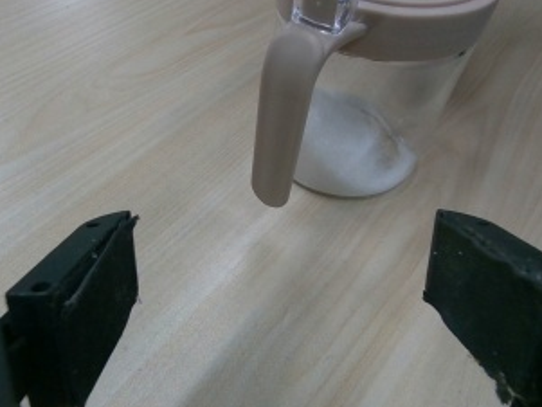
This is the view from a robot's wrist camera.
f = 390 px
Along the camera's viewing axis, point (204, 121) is 22.5 cm out.
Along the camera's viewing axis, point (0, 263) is 16.1 cm out.
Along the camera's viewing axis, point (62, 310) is 6.4 cm out.
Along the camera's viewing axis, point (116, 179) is 19.4 cm out.
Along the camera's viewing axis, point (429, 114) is 17.2 cm out.
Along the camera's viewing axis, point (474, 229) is 8.4 cm out.
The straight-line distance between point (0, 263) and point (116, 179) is 6.3 cm.
